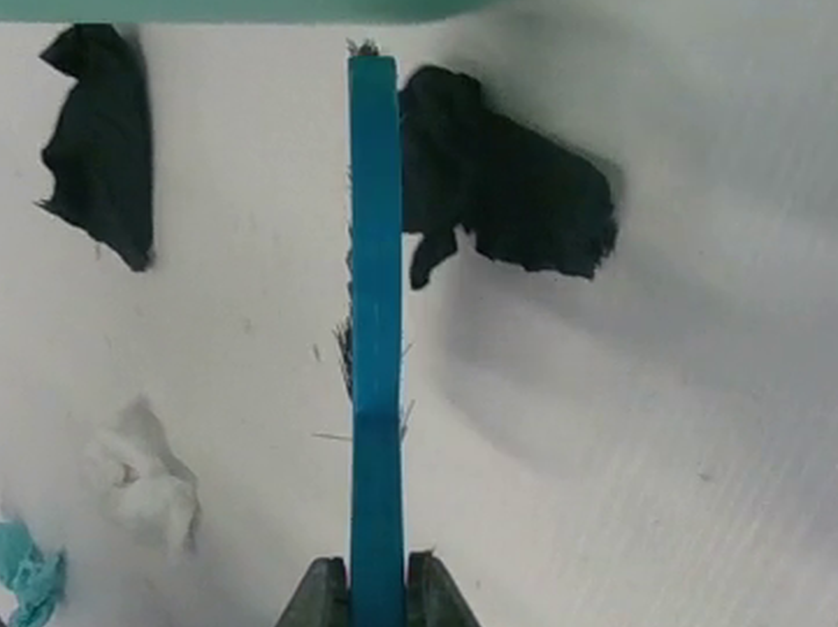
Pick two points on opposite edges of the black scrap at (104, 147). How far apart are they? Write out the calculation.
Real size: about 3.7 cm
Endpoints: (45, 147), (152, 147)
Size in pixels = 152 - 45 = 107 px
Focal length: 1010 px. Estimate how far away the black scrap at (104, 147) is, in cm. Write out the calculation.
Depth = focal length * real size / size in pixels = 1010 * 3.7 / 107 = 34.9 cm
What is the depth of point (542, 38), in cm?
23.7
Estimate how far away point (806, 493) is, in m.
0.216
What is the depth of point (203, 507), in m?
0.389
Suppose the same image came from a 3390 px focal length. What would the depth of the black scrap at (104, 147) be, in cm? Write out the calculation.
Depth = focal length * real size / size in pixels = 3390 * 3.7 / 107 = 117.2 cm
